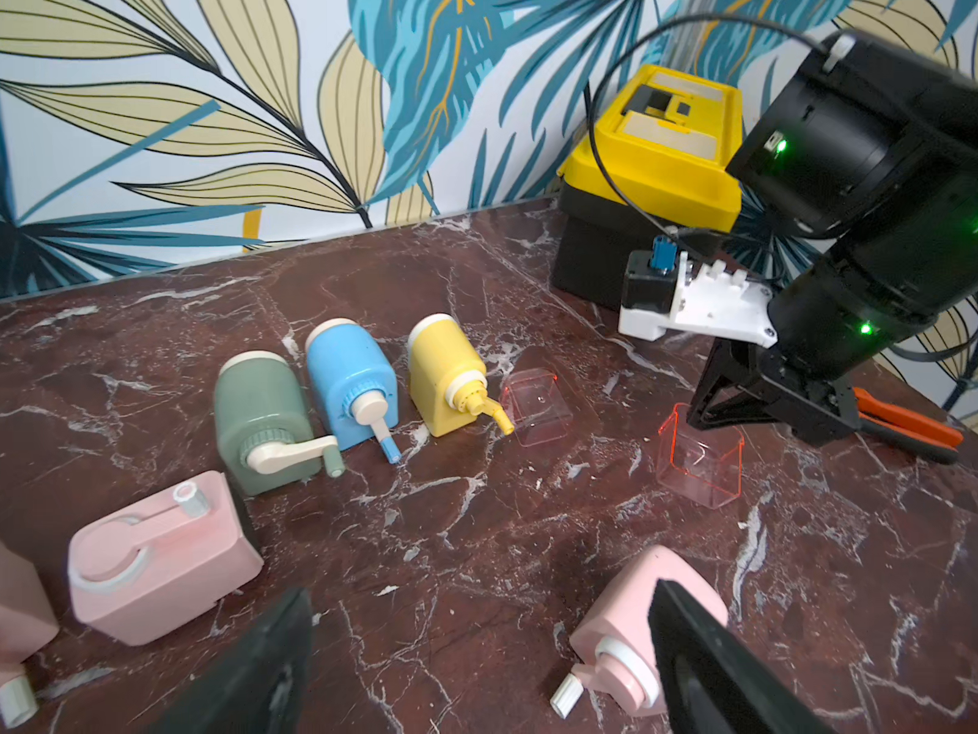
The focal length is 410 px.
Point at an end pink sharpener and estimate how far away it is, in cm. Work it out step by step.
Location: (159, 559)
Edge pixels: (132, 504), (188, 621)
Size in pixels = sqrt((188 - 132)^2 + (621 - 504)^2) = 130 px
True size ≈ 7.5 cm
Distance from the camera = focal length * true size / size in pixels = 410 * 7.5 / 130 = 23.7 cm
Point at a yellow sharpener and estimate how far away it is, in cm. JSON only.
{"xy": [448, 370], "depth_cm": 31.9}
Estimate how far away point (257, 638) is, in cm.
7.5
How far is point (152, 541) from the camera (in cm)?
22.3
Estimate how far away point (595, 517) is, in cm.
34.5
